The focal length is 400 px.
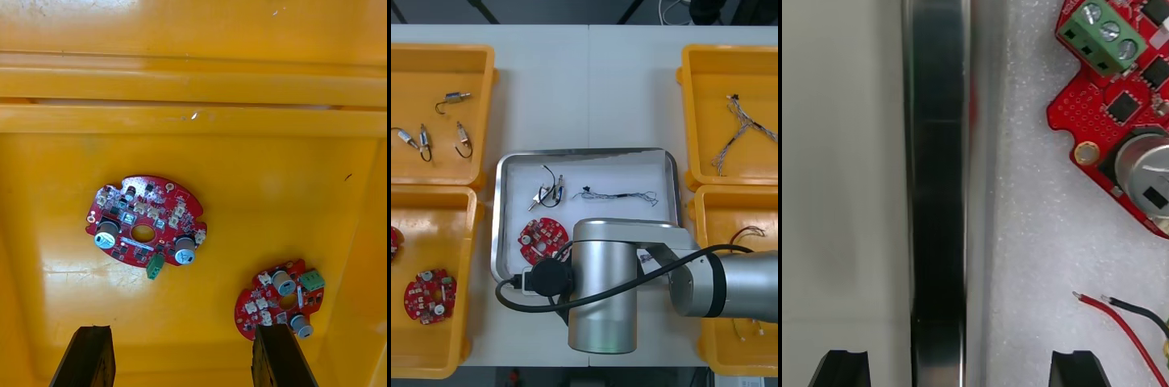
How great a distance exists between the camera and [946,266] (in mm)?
82

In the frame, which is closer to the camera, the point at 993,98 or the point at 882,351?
the point at 993,98

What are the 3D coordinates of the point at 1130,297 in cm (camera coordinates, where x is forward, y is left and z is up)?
(12.0, -4.5, -3.0)

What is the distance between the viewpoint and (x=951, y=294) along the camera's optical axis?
0.279ft

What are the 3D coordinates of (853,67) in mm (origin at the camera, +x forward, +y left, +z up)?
(98, 31, 32)

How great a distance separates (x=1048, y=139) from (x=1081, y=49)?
0.024 m

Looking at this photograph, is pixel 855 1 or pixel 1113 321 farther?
pixel 1113 321

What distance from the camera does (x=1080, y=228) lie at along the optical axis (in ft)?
0.363

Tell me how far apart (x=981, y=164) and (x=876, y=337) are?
0.067 metres

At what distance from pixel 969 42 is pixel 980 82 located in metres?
0.028

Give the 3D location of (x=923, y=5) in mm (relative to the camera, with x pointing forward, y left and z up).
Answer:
(64, 9, 31)

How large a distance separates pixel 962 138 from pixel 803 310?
0.085 m

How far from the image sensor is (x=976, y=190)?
0.344 ft

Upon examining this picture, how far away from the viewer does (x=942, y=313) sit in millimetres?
87

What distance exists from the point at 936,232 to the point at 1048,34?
2.07 inches

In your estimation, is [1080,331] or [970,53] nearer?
[970,53]

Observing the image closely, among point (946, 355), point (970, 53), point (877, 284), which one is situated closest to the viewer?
point (970, 53)

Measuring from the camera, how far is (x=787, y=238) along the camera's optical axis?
11.4cm

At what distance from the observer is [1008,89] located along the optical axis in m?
0.096

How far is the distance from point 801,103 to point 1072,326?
0.323ft

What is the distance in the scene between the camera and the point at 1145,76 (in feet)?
0.300

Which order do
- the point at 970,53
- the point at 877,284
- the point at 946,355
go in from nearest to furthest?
the point at 970,53 → the point at 946,355 → the point at 877,284

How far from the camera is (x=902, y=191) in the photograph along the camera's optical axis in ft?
0.360
